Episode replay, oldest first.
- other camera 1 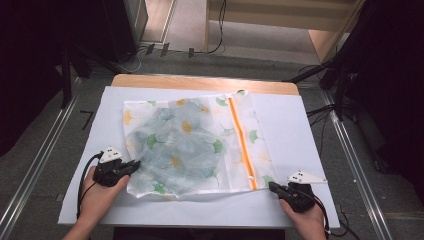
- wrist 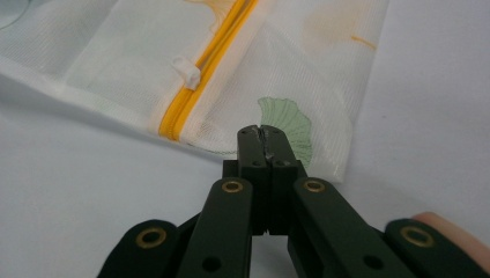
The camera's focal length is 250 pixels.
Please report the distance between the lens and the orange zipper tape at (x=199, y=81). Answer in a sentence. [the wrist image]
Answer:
The orange zipper tape at (x=199, y=81) lies at roughly 151mm from the camera.
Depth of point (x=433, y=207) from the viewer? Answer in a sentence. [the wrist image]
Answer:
Point (x=433, y=207) lies at roughly 109mm from the camera.
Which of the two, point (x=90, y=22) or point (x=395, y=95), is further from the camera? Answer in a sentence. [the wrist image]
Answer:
Comparing how far point (x=90, y=22) and point (x=395, y=95) are from the camera, the farther is point (x=90, y=22).
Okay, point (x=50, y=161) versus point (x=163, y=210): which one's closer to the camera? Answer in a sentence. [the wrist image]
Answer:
The nearer to the camera, of point (x=50, y=161) and point (x=163, y=210), is point (x=163, y=210).
